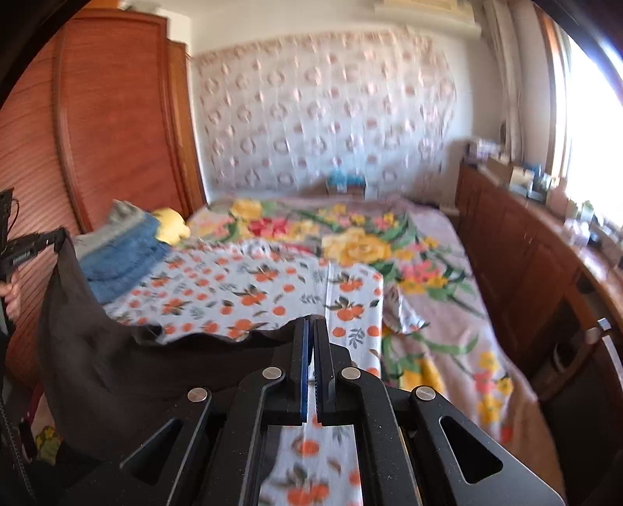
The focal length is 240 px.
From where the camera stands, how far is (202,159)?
6.485 feet

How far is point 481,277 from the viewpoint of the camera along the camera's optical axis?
1.288 metres

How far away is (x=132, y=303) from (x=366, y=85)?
1983 millimetres

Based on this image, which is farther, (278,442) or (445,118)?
(445,118)

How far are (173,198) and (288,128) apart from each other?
1.078m

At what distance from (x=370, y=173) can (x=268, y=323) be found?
1.781 m

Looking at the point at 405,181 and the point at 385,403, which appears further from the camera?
the point at 405,181

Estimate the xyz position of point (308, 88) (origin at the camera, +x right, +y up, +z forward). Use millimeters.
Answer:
(-11, 1401, 1537)

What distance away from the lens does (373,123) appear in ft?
5.286

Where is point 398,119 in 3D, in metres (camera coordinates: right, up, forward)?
(0.696, 1.146, 1.546)

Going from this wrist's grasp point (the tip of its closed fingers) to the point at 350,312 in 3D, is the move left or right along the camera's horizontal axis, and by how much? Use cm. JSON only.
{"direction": "right", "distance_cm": 6.3}

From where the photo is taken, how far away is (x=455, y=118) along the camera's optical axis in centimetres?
142.3

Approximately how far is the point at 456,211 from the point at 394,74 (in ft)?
4.019

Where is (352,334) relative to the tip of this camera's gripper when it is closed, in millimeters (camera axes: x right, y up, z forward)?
(61, -61, 208)

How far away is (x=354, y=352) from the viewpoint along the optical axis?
308mm

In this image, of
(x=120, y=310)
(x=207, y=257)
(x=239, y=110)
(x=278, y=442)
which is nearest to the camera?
(x=278, y=442)

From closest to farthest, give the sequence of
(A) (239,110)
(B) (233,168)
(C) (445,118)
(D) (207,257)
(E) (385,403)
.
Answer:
(E) (385,403) < (D) (207,257) < (C) (445,118) < (A) (239,110) < (B) (233,168)

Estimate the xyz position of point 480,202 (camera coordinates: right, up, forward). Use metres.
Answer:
(1.163, 0.440, 1.312)

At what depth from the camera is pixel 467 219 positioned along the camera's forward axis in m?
1.508

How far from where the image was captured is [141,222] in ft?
1.611

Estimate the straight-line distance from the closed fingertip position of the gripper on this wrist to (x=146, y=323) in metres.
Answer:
0.364

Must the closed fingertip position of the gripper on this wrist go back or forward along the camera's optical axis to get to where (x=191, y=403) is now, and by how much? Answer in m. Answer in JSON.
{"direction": "back", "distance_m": 0.068}

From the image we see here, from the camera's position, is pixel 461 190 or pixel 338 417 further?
pixel 461 190

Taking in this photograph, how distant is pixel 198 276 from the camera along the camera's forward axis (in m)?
0.472

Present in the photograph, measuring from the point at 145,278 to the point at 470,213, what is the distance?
1.893 metres

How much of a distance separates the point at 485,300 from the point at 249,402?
1594 mm

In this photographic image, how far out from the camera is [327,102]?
1.580 metres
